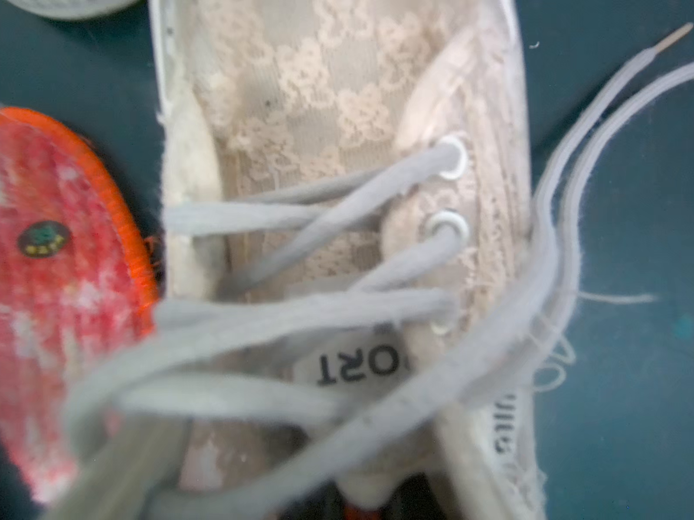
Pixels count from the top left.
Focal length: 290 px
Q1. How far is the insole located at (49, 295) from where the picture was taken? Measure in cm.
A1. 11.2 centimetres

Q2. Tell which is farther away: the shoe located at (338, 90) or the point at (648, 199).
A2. the point at (648, 199)

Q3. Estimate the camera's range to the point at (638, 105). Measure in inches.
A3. 4.4 inches

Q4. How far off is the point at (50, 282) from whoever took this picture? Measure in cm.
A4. 11.1 centimetres

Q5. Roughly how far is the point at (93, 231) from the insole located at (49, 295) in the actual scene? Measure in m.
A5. 0.028 metres

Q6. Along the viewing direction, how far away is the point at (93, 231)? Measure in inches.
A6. 4.3 inches

